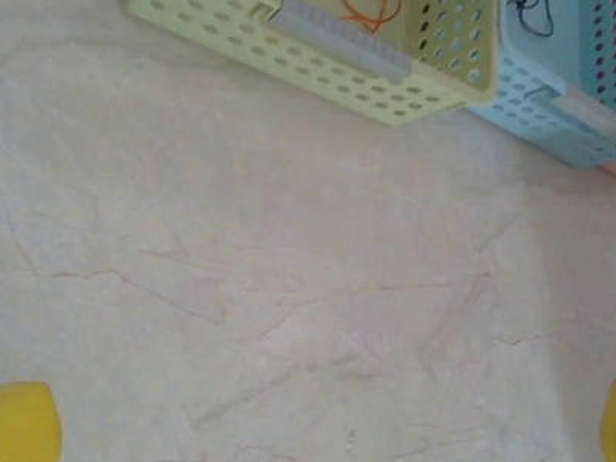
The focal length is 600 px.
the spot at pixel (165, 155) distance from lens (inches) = 12.4
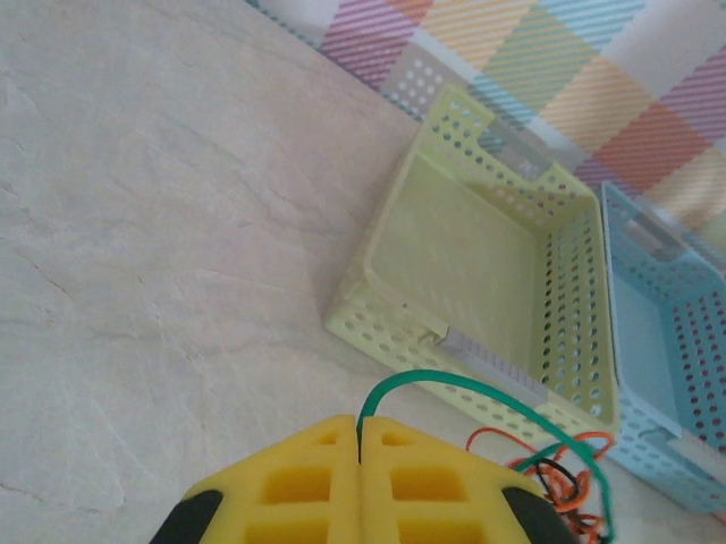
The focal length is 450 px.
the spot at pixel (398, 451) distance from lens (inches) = 2.9
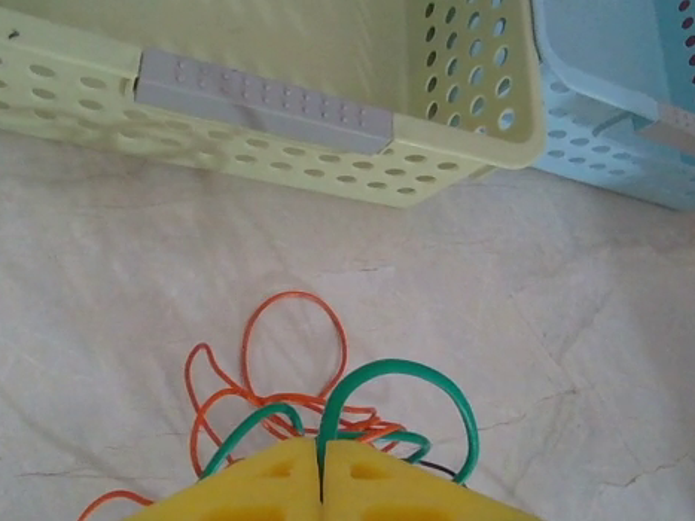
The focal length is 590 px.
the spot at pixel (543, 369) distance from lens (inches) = 11.6
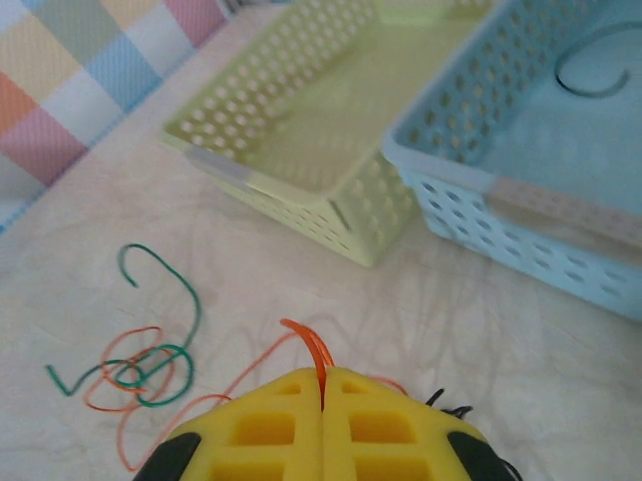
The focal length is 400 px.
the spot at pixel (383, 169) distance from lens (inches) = 8.5
